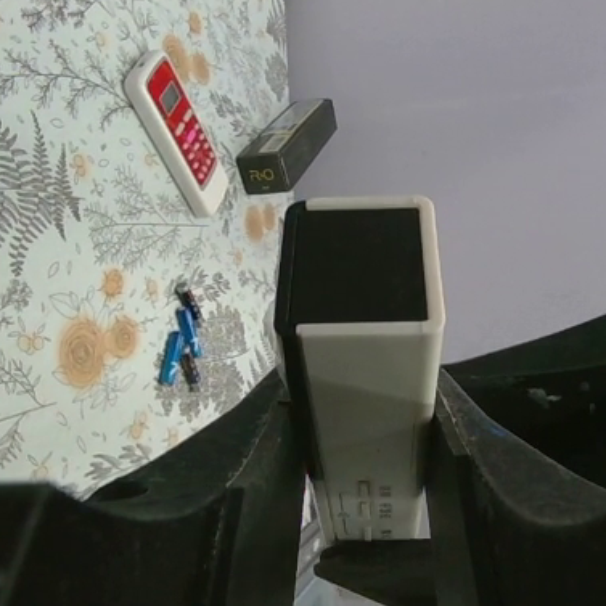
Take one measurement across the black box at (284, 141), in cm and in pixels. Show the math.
Physical size ~ 6.1 cm
Edge pixels: (269, 125), (307, 166)
Apparent size = sqrt((307 - 269)**2 + (166 - 125)**2) = 56 px
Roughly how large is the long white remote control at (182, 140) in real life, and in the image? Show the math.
Physical size ~ 13.2 cm
Edge pixels: (139, 60), (218, 206)
Apparent size = sqrt((218 - 139)**2 + (206 - 60)**2) = 166 px
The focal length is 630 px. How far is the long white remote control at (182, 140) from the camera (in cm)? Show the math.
Depth = focal length * physical size / apparent size = 630 * 13.2 / 166 = 50.1 cm
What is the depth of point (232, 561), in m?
0.062
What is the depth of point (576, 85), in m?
0.724
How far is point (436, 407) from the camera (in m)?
0.112
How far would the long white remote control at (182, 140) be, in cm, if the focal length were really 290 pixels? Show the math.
Depth = focal length * physical size / apparent size = 290 * 13.2 / 166 = 23.1 cm
